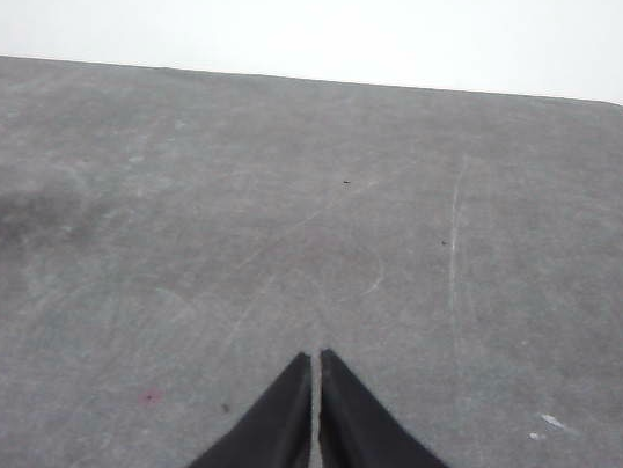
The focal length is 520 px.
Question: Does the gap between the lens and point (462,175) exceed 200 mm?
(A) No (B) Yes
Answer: (B)

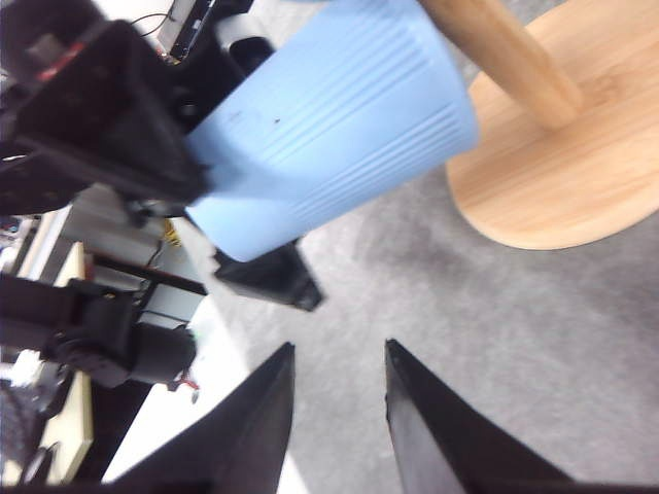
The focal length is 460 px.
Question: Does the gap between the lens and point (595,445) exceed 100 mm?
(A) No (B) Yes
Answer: (B)

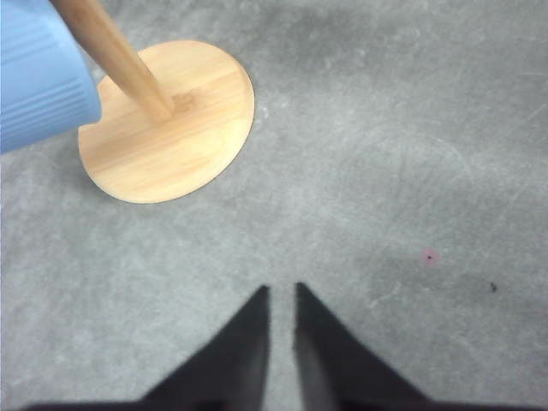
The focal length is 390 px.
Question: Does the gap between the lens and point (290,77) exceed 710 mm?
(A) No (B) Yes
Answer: (A)

